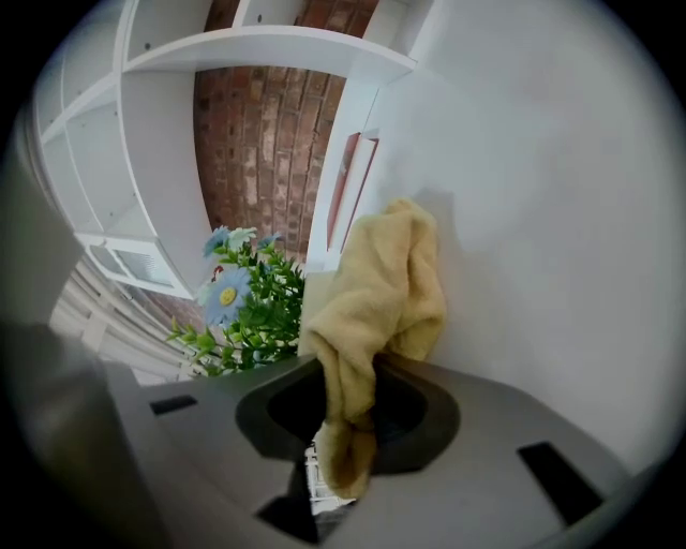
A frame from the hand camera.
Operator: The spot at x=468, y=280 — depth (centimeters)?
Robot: 7.5
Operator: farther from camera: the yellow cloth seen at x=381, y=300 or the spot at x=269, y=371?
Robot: yellow cloth seen at x=381, y=300
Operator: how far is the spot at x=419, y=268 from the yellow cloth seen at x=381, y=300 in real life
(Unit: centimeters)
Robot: 3.6
